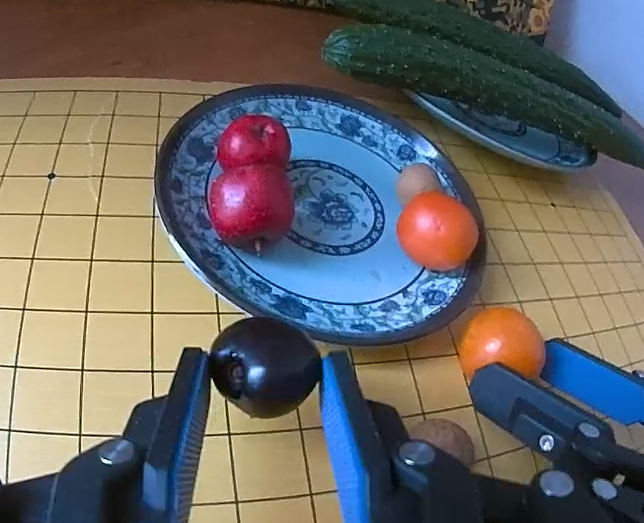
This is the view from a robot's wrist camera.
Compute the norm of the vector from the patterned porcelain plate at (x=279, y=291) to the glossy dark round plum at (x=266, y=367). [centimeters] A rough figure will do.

~6 centimeters

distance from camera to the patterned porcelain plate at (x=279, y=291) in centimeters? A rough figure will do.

Roughly 17 centimeters.

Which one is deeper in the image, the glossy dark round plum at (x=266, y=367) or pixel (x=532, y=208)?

The farther one is pixel (x=532, y=208).

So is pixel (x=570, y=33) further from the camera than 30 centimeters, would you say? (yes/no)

yes

